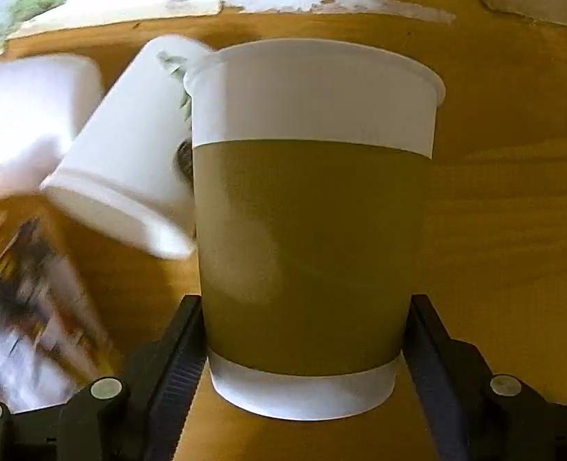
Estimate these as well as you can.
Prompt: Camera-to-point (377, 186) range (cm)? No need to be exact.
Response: 9 cm.

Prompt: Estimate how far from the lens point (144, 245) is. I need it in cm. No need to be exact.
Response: 20 cm.

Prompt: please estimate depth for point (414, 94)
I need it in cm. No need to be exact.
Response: 9 cm.

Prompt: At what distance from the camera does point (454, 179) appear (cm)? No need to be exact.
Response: 22 cm.

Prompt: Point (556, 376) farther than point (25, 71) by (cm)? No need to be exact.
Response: 4 cm.

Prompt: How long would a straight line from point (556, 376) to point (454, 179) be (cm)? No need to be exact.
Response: 14 cm.

